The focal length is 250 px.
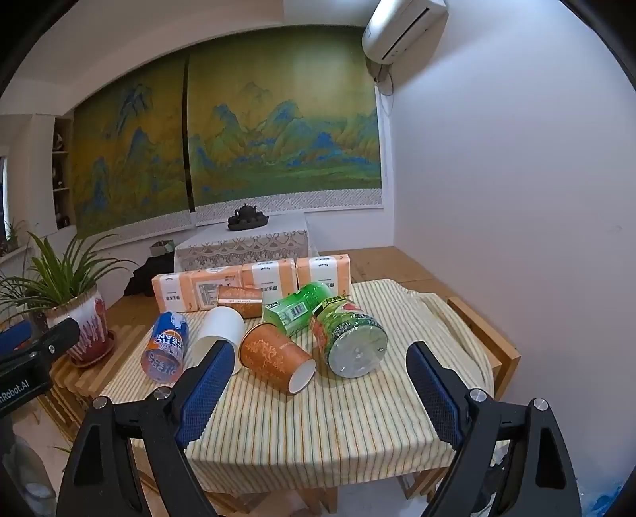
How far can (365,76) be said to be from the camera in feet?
4.68

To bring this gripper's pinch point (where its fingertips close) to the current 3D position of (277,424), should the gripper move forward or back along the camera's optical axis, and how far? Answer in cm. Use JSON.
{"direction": "forward", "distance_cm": 11.4}

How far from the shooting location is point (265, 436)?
0.743 ft

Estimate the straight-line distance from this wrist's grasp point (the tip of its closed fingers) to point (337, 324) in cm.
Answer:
16.5

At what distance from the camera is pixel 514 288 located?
0.72 metres

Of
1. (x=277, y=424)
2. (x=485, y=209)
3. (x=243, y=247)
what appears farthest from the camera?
(x=243, y=247)

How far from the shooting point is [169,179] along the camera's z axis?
5.152 ft

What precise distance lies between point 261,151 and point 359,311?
1686 millimetres

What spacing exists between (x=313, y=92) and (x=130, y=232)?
1.90 metres

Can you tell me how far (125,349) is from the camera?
396 mm

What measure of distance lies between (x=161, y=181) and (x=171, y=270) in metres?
0.83

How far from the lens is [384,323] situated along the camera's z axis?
419 mm

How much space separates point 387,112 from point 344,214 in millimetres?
923

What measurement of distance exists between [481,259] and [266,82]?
6.047 ft

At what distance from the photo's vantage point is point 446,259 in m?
1.22

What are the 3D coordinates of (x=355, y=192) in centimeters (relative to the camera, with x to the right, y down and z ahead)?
(28.2, -63.5, 179.2)

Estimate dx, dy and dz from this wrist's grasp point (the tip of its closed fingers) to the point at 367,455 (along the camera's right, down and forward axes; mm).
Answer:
(48, 149, 71)

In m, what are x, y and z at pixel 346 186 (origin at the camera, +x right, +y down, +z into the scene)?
(0.207, -0.677, 1.770)

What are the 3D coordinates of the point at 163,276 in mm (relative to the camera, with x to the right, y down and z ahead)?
(-353, 3, 478)

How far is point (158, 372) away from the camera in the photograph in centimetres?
28.8

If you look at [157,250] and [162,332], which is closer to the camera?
[162,332]

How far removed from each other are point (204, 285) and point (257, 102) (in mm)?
1644

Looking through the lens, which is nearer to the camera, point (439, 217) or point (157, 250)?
point (439, 217)

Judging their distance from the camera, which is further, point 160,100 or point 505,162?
point 160,100

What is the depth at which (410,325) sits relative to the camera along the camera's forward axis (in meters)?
0.40

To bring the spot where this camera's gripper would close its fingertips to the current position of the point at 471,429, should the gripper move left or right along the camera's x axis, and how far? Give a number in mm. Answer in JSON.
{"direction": "right", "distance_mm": 46}

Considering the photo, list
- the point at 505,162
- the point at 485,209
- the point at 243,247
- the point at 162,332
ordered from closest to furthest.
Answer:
1. the point at 162,332
2. the point at 505,162
3. the point at 485,209
4. the point at 243,247
